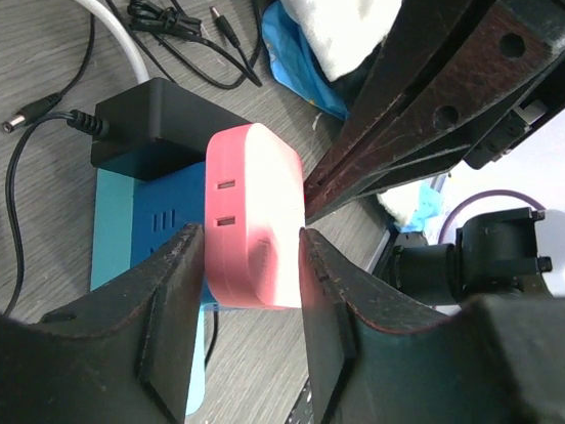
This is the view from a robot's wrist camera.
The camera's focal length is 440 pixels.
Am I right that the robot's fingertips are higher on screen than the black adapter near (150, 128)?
No.
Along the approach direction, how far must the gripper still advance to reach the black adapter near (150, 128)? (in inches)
About 1.8 in.
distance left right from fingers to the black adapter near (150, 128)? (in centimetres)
Roughly 4.0 cm to the left.
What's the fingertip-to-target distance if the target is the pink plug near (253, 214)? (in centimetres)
0.8 cm away.
